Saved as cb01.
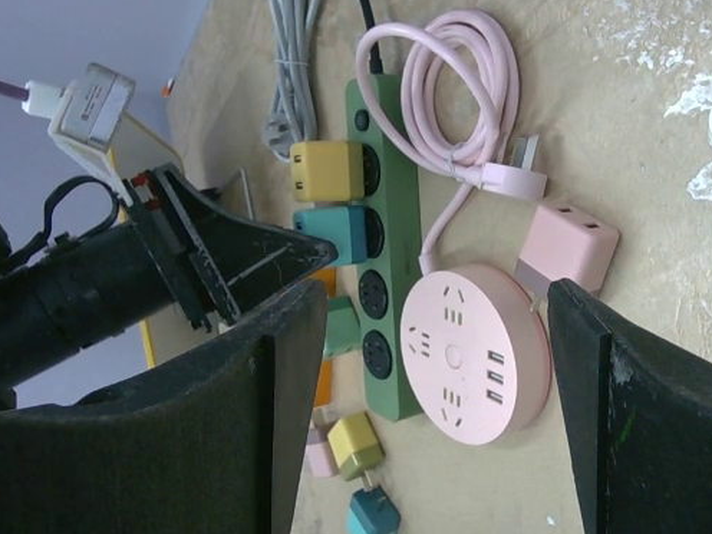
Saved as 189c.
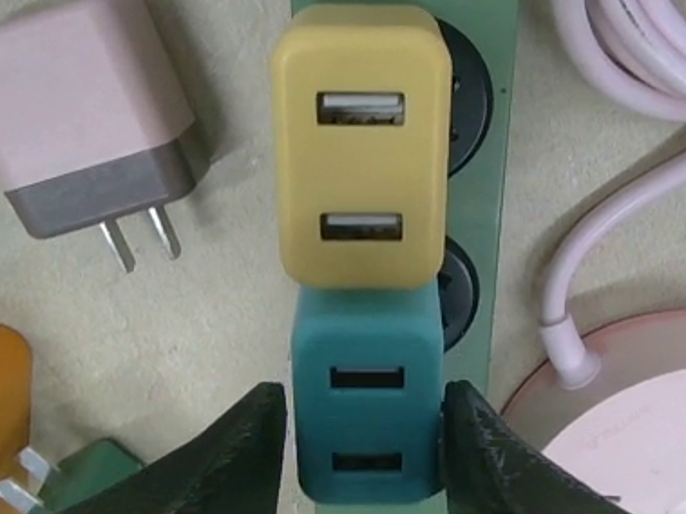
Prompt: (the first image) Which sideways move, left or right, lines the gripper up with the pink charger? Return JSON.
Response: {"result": "right"}

